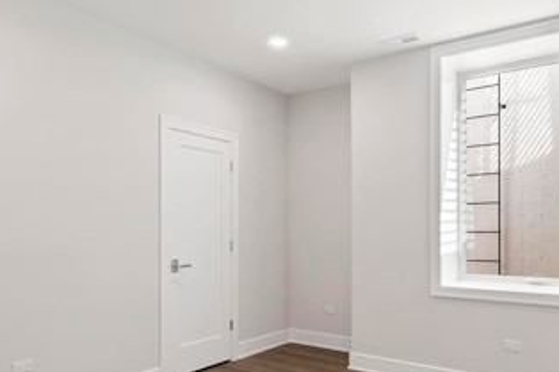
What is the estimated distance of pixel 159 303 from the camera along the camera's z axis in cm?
387

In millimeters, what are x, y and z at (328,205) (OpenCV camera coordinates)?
(569, 251, 5156)

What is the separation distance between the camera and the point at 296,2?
337 centimetres

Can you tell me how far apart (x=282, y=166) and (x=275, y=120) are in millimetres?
539

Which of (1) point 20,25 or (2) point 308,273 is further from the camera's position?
(2) point 308,273

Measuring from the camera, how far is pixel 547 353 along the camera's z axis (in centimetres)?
323

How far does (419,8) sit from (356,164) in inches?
59.4

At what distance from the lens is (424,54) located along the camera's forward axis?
4.12 meters

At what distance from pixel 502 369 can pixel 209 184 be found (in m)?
3.05

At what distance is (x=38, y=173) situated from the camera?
320 cm

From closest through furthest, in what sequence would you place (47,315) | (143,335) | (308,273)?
(47,315) → (143,335) → (308,273)

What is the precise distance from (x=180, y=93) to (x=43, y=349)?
2.40 meters

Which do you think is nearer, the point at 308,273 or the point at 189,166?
the point at 189,166

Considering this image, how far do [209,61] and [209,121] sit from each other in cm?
57

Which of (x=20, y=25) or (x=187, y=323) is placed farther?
(x=187, y=323)

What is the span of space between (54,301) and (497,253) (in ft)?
11.9

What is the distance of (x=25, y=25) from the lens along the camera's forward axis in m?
3.27

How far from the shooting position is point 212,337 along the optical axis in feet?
14.2

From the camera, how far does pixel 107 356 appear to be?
3442mm

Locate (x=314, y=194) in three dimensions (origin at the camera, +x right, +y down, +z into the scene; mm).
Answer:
(415, 133, 5278)

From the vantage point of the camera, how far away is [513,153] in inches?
156

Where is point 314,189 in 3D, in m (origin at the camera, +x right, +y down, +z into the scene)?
(0.42, 0.07, 5.28)

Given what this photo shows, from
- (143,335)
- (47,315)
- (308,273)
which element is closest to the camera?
(47,315)
